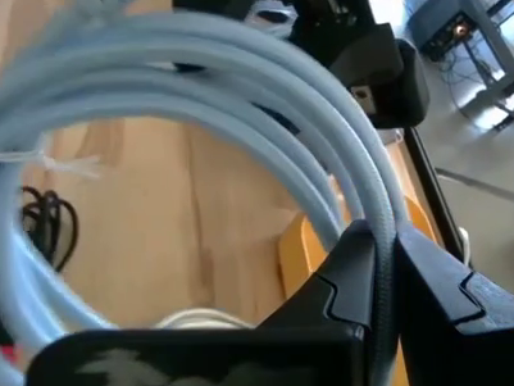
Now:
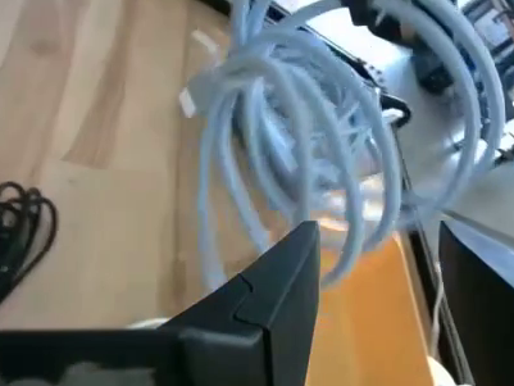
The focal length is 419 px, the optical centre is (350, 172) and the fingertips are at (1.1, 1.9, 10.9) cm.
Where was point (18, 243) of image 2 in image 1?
[42, 247]
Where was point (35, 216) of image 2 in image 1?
[55, 218]
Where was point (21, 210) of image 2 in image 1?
[40, 215]
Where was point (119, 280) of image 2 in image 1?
[148, 273]
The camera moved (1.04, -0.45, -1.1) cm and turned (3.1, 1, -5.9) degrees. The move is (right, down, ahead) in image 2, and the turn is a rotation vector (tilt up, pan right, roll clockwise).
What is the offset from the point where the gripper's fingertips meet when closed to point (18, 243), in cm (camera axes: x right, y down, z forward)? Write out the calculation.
Match in image 1: (42, 247)
Lens distortion: small
Corrected for the turn = (42, 247) rotated by (-3.1, -1, 5.9) degrees = (20, 238)
Disparity in y = 238 − 243 = -5 px, too small to triangulate
Depth ≈ 25.4 cm
Right of the camera ≈ -20.4 cm
Down from the camera ≈ 4.3 cm
From the fingertips = (right, down, depth) − fingertips = (-20.4, 4.3, 25.4) − (1.1, 1.9, 10.9) = (-21.5, 2.4, 14.5) cm
Would closing now pinch that exact spot? no
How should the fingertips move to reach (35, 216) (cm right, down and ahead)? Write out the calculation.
Match in image 1: (55, 218)
Lens distortion: small
Corrected for the turn = (55, 218) rotated by (-3.1, -1, 5.9) degrees = (38, 210)
Disparity in y = 210 − 216 = -6 px, too small to triangulate
Depth ≈ 27.0 cm
Right of the camera ≈ -20.6 cm
Down from the camera ≈ 2.9 cm
From the fingertips = (right, down, depth) − fingertips = (-20.6, 2.9, 27.0) − (1.1, 1.9, 10.9) = (-21.7, 1.0, 16.1) cm
Would closing now pinch that exact spot? no
